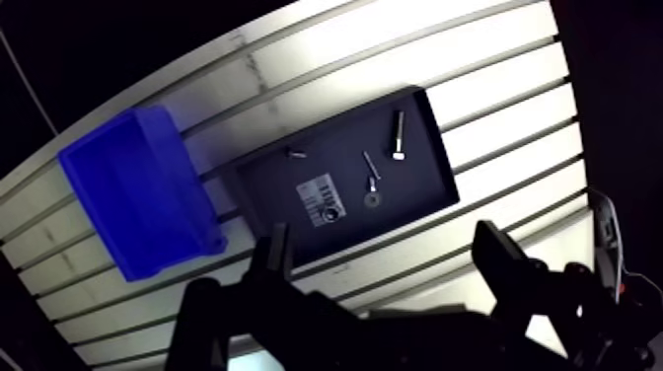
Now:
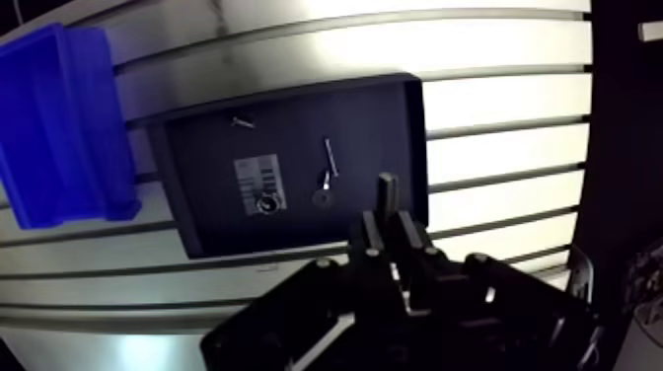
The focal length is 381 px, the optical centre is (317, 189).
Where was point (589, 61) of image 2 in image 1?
[556, 32]
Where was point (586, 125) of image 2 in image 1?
[569, 85]
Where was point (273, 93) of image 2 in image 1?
[315, 126]
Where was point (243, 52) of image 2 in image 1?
[283, 100]
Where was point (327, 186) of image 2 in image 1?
[373, 189]
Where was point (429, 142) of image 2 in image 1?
[444, 134]
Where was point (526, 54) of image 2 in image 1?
[502, 43]
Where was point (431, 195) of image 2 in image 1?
[456, 176]
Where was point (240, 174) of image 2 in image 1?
[303, 195]
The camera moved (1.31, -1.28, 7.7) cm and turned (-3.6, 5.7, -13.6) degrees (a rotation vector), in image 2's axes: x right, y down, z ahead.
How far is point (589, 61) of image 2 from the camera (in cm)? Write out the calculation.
Same point in image 1: (556, 32)
Lens distortion: too large to triangulate
Depth by eye ≈ 27.5 cm
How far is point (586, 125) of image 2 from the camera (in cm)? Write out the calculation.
Same point in image 1: (569, 85)
Lens distortion: too large to triangulate
Depth by eye ≈ 30.1 cm
